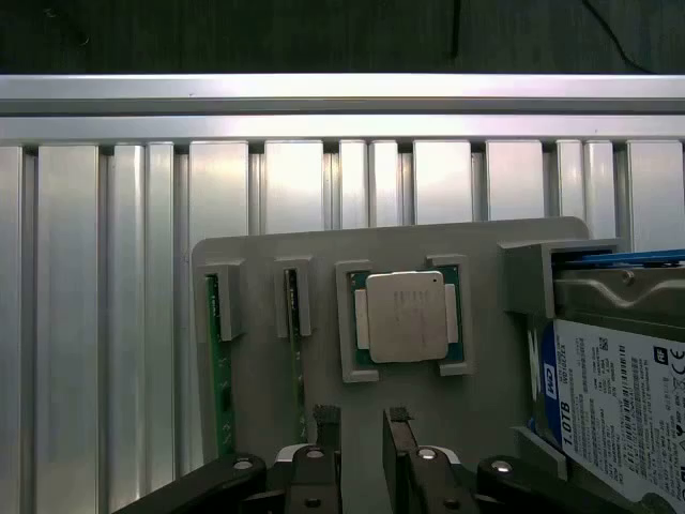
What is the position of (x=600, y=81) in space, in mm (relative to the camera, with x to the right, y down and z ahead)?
(144, -100, 232)

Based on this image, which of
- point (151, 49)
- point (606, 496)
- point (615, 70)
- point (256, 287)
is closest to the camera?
point (606, 496)

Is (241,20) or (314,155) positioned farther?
(241,20)

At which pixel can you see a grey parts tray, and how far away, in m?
(481, 407), 0.215 m

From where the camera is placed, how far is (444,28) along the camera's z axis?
1099mm

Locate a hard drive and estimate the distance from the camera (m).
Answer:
(621, 395), 0.144 m

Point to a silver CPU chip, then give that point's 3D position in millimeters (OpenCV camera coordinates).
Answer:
(401, 316), at (29, 26, 201)

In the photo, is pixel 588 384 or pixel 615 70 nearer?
pixel 588 384

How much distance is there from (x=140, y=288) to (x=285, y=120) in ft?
0.386

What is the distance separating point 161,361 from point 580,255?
0.210 m

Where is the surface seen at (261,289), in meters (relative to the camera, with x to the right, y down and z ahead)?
(-0.040, 0.014, 0.213)

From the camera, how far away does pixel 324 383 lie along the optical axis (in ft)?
0.694

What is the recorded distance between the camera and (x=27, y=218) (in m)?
0.221

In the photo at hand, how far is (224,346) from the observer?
204 millimetres

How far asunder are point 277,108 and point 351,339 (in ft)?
0.425

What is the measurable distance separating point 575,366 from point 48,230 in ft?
0.857

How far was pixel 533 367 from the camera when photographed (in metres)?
0.206

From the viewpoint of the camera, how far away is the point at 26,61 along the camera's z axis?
104.4 cm

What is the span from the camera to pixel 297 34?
1.075 meters

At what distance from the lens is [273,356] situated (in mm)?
211
